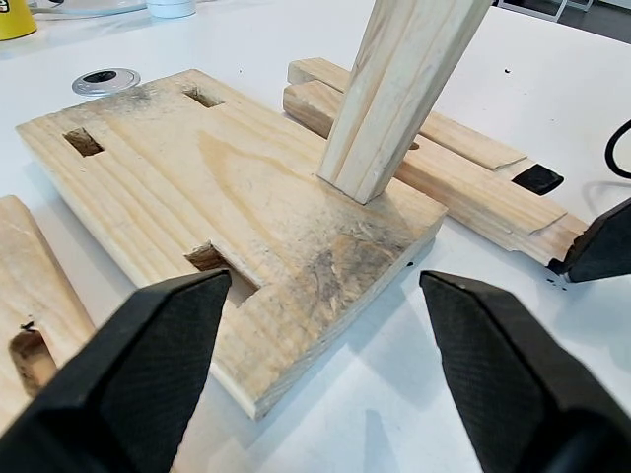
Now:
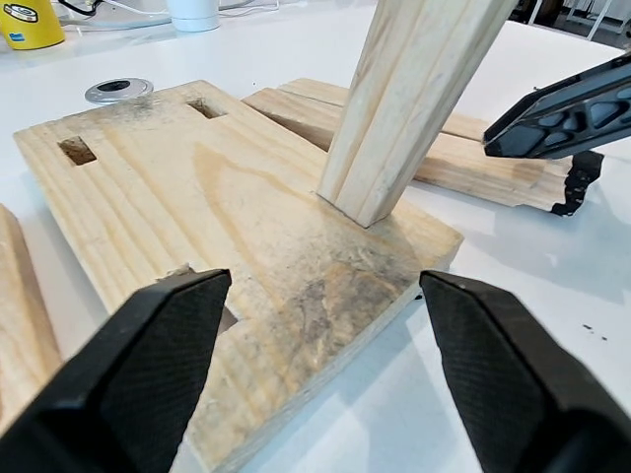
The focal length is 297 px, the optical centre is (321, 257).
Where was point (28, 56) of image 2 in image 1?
[1, 48]
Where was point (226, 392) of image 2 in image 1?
[259, 341]
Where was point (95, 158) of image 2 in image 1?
[101, 148]
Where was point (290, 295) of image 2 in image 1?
[303, 263]
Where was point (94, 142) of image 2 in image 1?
[99, 133]
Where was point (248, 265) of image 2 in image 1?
[264, 240]
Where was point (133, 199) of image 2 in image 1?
[148, 186]
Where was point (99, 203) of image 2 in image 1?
[116, 191]
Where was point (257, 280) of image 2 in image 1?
[274, 252]
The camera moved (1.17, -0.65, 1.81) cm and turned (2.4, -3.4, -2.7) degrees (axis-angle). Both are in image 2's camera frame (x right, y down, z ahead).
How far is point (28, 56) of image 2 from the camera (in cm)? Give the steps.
Same point in image 1: (1, 48)
Lens distortion: too large to triangulate
Estimated depth ≈ 37.4 cm
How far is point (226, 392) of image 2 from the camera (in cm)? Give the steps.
Same point in image 1: (259, 341)
Lens distortion: small
Without the rotation = (259, 341) rotated by (-2.4, 3.4, 2.7) degrees = (272, 351)
Shift in x = 272 - 226 = 46 px
Pixels from centre = 272 - 321 = -49 px
Depth = (focal length × move right - pixels from centre × move ahead) / shift = (297 × 1.17 - (-49) × 1.81) / 46 = (347.49 - (-88.69)) / 46 = 436.18 / 46 = 9.5 cm
